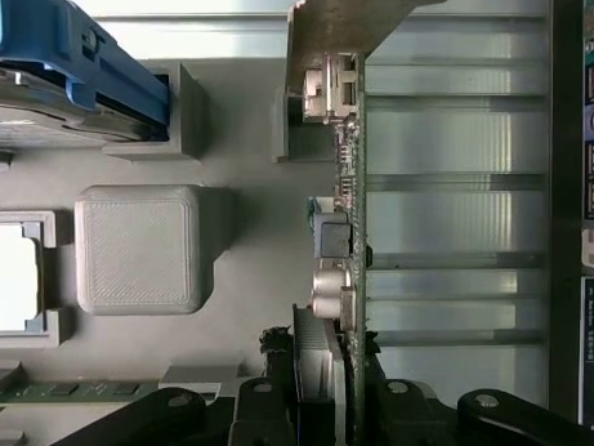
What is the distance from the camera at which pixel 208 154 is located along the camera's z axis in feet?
0.815

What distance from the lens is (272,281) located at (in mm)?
254

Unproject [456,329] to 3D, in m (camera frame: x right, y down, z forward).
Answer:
(0.081, 0.054, 0.261)

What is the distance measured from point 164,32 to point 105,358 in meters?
0.166

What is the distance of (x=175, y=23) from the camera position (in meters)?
0.249

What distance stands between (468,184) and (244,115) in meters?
0.117

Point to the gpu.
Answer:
(353, 210)

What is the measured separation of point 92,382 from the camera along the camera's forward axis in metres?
0.251

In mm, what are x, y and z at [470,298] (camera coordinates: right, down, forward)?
(88, 38, 260)

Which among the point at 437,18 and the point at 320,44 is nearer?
the point at 320,44

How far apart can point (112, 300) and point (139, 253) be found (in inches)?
0.48

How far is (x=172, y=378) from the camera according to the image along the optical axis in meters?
0.239

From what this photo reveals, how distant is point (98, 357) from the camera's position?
253mm

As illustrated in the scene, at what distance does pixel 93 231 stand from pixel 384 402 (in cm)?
7.1

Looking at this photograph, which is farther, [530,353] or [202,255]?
[530,353]

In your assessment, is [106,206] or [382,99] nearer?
[106,206]

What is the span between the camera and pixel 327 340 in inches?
4.97

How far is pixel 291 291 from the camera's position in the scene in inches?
10.02
